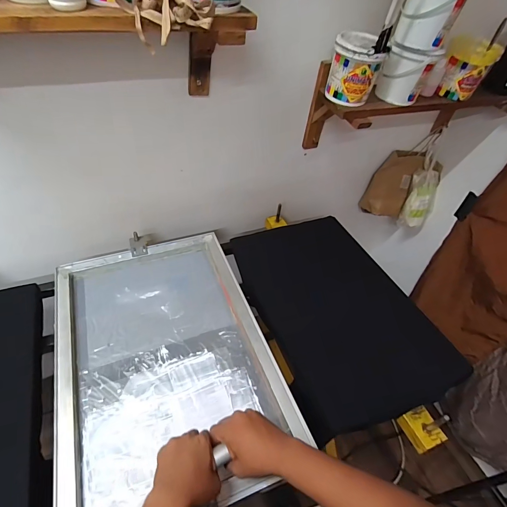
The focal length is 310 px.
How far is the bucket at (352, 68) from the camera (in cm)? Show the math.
Edge pixels: (363, 32), (348, 106)
Actual span ≈ 18.3 cm
Apparent span = √((363 - 348)² + (106 - 32)²) = 76 px
Distance from the camera = focal length × actual span / apparent span = 310 × 18.3 / 76 = 74.6 cm
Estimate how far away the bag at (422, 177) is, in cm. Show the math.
Edge pixels: (442, 130), (410, 227)
Actual span ≈ 40.3 cm
Apparent span = √((442 - 410)² + (227 - 130)²) = 102 px
Distance from the camera = focal length × actual span / apparent span = 310 × 40.3 / 102 = 122.5 cm
